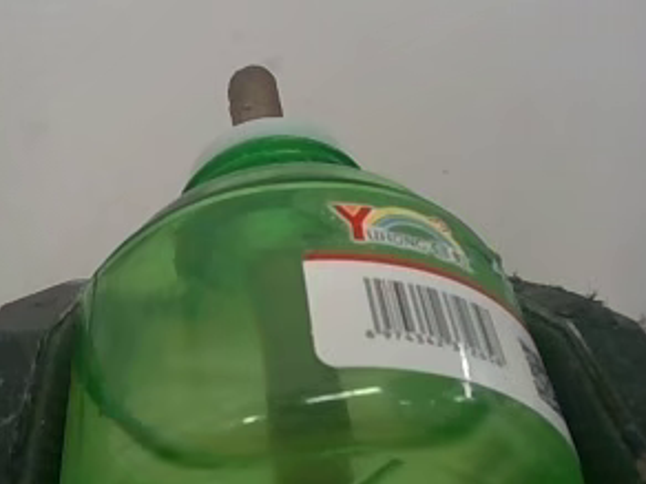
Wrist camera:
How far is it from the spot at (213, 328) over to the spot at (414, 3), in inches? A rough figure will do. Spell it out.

Eleven inches

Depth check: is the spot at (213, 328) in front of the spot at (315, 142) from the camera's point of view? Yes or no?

Yes

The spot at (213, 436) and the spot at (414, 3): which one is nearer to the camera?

The spot at (213, 436)

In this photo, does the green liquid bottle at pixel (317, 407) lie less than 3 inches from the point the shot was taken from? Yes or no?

Yes

